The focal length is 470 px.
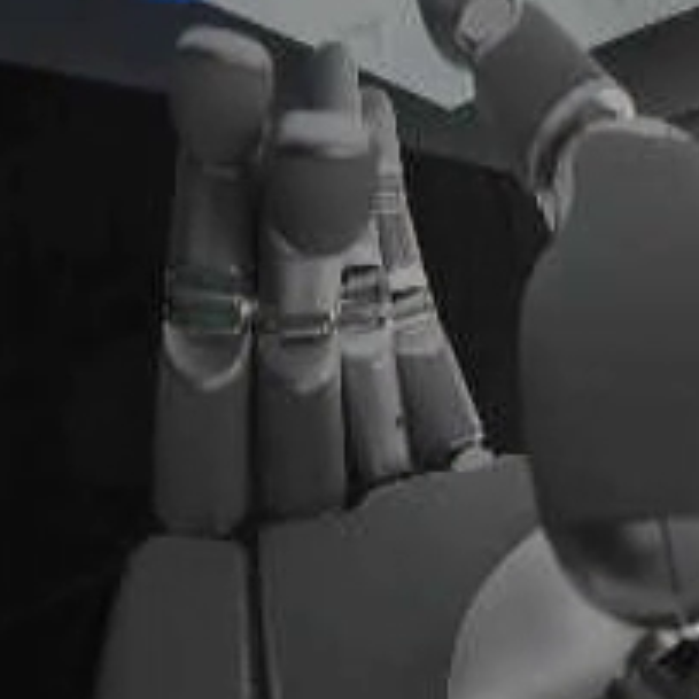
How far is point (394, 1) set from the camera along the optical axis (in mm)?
206

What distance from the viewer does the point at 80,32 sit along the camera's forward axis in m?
0.204

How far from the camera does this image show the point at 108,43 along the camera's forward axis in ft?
0.714

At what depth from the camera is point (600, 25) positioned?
24.9 cm

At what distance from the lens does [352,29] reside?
227 millimetres

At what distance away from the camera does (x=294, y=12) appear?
0.206m

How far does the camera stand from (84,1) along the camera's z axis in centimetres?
18.4
